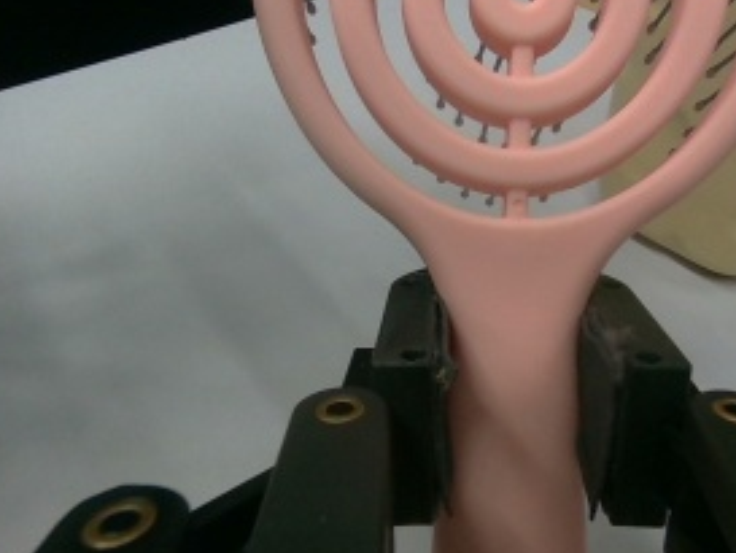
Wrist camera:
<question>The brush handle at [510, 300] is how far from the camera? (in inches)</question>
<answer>2.8 in</answer>
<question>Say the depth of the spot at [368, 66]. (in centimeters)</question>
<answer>6.7 cm</answer>
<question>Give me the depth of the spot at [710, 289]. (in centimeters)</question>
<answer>22.0 cm</answer>
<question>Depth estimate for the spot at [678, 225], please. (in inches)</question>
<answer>8.6 in</answer>
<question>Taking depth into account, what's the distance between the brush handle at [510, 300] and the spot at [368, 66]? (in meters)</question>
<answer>0.032 m</answer>
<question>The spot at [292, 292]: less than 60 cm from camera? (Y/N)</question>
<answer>Y</answer>
